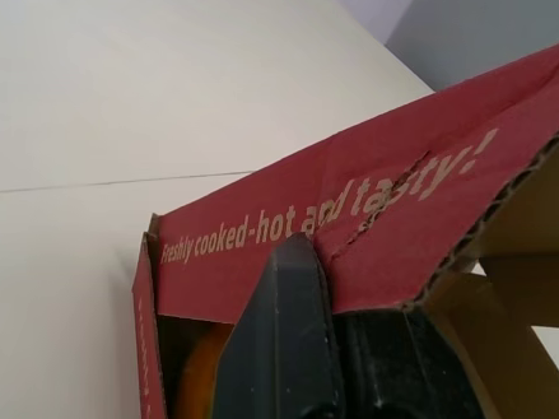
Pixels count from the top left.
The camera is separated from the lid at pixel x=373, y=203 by 0.085 m.
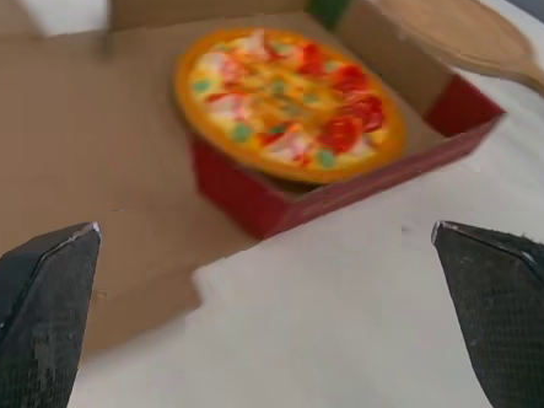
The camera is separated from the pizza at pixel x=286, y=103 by 0.331 m.
